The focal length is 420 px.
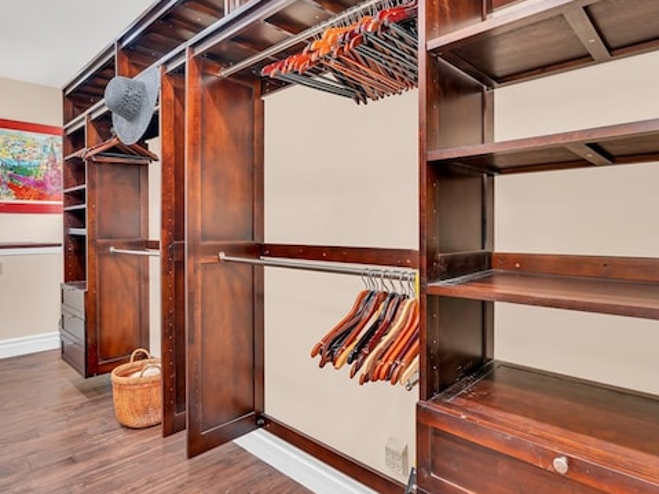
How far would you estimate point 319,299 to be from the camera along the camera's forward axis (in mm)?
2109

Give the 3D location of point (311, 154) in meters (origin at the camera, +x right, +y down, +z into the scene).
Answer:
(-0.08, -0.46, 2.11)

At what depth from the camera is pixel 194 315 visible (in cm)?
210

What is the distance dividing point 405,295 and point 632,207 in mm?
746

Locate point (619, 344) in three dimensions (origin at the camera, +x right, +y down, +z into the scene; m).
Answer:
(0.85, 0.28, 1.19)

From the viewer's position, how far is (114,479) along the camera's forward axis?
7.21ft

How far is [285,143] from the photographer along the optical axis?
7.36ft

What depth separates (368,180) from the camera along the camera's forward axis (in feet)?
6.08

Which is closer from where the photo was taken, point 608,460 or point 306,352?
point 608,460

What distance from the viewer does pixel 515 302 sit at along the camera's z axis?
3.19 feet

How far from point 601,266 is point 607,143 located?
16.1 inches

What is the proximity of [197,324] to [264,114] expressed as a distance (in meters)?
1.16

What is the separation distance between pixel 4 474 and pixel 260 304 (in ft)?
4.98

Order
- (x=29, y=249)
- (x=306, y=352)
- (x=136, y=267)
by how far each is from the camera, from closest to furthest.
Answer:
(x=306, y=352), (x=136, y=267), (x=29, y=249)

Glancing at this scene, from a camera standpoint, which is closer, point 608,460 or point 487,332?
point 608,460

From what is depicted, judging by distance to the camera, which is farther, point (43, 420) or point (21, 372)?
point (21, 372)

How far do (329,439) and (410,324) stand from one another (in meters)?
0.99

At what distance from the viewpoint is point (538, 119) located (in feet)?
4.34

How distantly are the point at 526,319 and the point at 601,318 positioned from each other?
22cm

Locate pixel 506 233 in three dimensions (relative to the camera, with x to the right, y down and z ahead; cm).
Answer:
(61, -5, 141)

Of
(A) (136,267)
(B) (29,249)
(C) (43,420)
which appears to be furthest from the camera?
(B) (29,249)

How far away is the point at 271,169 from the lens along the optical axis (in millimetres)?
2331

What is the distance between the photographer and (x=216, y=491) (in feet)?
6.84
